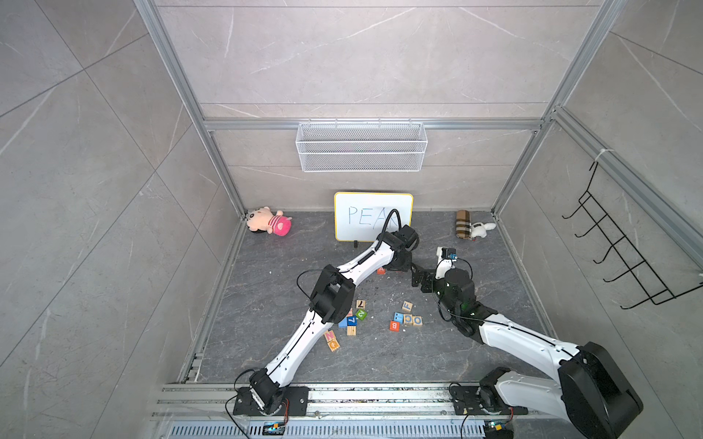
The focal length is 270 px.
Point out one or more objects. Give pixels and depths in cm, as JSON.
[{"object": "pink striped plush pig", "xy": [261, 218], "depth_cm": 110.9}, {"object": "black wire hook rack", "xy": [658, 292], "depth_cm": 59.3}, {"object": "plaid white plush toy", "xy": [465, 229], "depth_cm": 111.9}, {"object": "green 2 block", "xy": [361, 314], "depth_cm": 90.6}, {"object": "orange wooden block", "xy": [333, 345], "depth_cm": 84.2}, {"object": "white wire mesh basket", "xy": [317, 151], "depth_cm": 95.5}]
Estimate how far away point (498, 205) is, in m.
1.230
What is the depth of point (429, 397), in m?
0.764
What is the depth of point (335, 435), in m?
0.706
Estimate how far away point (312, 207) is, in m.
1.267
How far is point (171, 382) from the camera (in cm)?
81.0
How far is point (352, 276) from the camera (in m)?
0.660
